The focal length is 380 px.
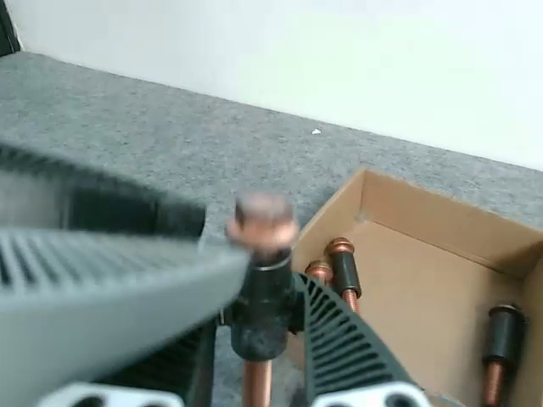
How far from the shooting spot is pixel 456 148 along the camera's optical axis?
0.460 meters

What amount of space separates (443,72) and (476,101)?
0.160ft

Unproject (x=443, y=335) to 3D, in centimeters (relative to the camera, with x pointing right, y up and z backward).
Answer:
(10.9, -8.8, -25.8)

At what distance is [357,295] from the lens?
269 mm

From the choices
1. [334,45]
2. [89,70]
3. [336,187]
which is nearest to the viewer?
[336,187]

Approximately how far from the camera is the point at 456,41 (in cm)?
40.0

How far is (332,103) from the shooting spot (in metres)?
0.489

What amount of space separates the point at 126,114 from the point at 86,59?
18.4 cm

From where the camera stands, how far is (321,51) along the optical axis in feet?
1.494

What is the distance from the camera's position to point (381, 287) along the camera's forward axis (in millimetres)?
288

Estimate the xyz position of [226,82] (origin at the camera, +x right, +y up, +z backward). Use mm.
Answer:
(-76, 168, -530)

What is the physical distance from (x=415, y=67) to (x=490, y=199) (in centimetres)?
16.6

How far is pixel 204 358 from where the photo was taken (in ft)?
0.290

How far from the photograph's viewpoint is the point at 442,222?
30.8 cm

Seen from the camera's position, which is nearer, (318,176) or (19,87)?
(318,176)

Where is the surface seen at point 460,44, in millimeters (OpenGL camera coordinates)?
(186, 166, -400)

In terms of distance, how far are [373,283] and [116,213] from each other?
0.223 meters

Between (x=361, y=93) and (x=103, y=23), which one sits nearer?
(x=361, y=93)

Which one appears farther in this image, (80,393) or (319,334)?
(319,334)

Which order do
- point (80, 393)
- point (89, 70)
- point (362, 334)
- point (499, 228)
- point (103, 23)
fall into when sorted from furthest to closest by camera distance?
point (89, 70) → point (103, 23) → point (499, 228) → point (362, 334) → point (80, 393)

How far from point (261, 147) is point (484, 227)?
0.254m

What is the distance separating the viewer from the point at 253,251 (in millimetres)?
104

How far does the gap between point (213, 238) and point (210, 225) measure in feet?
0.054
